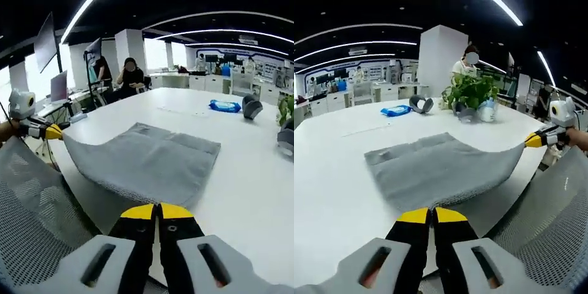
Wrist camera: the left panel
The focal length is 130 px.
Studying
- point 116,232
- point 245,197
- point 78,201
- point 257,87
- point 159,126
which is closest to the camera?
point 116,232

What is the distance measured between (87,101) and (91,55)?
3.296 feet

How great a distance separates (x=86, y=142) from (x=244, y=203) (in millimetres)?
556

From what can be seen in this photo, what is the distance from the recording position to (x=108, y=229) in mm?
210

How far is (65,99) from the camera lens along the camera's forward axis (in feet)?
2.765

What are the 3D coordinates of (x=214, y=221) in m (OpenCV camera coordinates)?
(0.118, 0.134, 0.191)

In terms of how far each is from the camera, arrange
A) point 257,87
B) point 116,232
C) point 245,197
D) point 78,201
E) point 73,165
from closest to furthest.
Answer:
point 116,232
point 245,197
point 78,201
point 73,165
point 257,87

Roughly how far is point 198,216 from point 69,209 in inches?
9.96

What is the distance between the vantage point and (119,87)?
2.310 m

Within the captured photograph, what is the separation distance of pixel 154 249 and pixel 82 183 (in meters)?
0.242

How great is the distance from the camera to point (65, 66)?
3360 mm

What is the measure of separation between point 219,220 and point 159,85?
3.619m

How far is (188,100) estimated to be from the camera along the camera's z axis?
812mm

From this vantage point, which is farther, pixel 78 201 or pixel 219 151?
pixel 219 151

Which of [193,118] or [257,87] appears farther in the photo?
[257,87]

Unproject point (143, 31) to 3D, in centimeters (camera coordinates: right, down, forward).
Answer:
(-22.5, -463.0, 395.5)

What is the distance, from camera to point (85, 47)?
11.707 feet

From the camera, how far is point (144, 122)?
1.933 ft

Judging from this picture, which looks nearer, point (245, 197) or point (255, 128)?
point (245, 197)

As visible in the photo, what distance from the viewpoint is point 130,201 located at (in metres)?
0.261

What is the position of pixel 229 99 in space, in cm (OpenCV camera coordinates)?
(59.6, -34.4, 79.8)

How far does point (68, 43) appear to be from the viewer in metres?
3.079

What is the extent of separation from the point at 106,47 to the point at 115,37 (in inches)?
19.91
